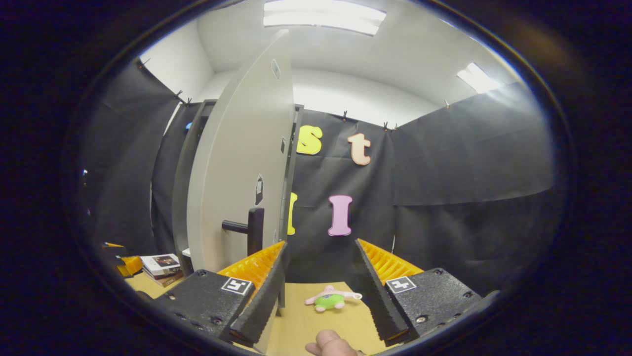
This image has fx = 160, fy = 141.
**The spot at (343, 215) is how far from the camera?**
about 40.3 inches

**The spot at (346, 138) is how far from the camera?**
about 47.2 inches

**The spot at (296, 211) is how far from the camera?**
about 38.2 inches

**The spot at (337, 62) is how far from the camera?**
about 60.0 inches

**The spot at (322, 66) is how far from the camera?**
about 64.5 inches

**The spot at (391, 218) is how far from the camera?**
about 40.9 inches

